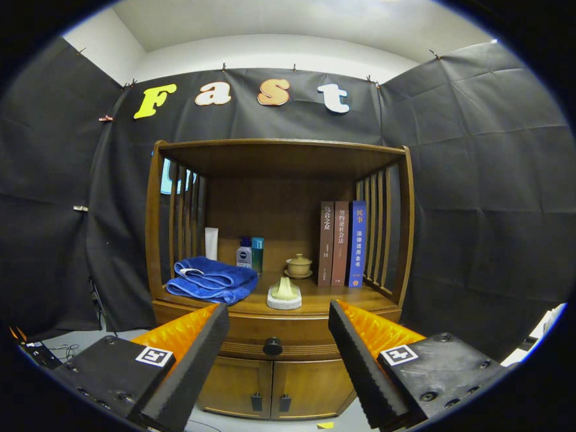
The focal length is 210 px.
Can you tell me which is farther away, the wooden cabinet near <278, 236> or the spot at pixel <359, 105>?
the spot at pixel <359, 105>
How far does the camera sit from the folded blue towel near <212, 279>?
442mm
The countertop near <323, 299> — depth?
465mm
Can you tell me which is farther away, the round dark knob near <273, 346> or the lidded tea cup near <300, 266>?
the lidded tea cup
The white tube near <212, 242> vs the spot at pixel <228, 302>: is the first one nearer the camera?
no
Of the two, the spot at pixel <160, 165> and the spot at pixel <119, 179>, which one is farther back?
the spot at pixel <119, 179>
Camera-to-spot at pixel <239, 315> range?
372mm
